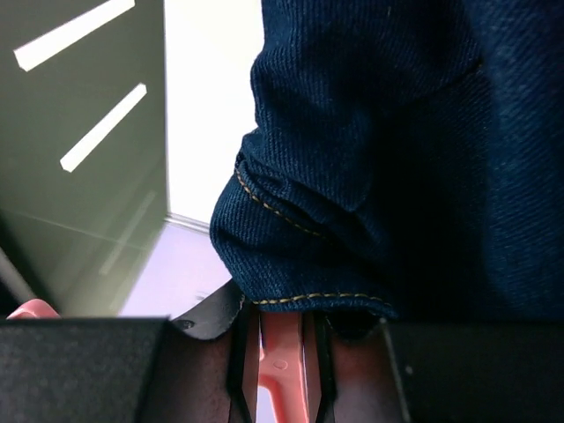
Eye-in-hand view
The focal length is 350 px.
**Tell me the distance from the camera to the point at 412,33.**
approximately 0.08 m

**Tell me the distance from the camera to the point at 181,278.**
approximately 1.08 m

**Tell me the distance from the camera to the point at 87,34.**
approximately 2.20 m

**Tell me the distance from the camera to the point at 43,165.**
approximately 2.36 m

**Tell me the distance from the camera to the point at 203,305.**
approximately 0.09 m

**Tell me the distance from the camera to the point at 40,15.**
approximately 1.96 m

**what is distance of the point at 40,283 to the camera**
approximately 2.82 m

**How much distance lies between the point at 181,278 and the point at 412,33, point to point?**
approximately 1.09 m

